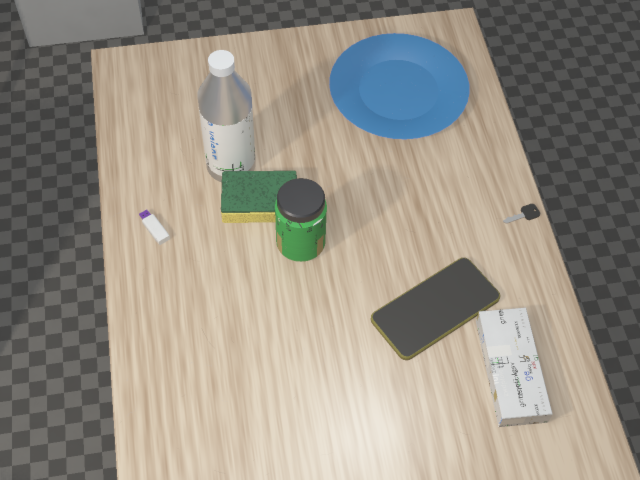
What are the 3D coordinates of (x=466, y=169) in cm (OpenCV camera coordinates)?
(19.4, -9.3, 129.9)

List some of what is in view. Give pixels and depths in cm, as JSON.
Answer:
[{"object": "plate", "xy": [399, 86], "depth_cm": 137.0}, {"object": "key", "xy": [525, 213], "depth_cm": 125.8}]

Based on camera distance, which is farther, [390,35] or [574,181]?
[574,181]

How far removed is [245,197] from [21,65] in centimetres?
149.3

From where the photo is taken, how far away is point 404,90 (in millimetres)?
1366

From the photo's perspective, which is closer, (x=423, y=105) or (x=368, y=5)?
(x=423, y=105)

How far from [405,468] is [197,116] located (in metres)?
0.559

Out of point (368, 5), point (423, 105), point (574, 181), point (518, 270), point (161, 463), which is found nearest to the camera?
point (161, 463)

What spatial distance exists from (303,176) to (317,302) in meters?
0.190

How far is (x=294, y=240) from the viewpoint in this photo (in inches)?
46.07

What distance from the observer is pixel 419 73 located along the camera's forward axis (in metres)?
1.384

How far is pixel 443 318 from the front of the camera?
1168 mm

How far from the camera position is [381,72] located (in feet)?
4.538

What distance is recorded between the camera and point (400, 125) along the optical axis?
132.4 centimetres

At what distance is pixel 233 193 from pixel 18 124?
1346 millimetres

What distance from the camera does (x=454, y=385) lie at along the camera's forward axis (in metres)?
1.130

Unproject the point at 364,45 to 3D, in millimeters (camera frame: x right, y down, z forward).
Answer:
(63, -277, 1399)

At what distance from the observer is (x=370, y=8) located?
2.641 meters
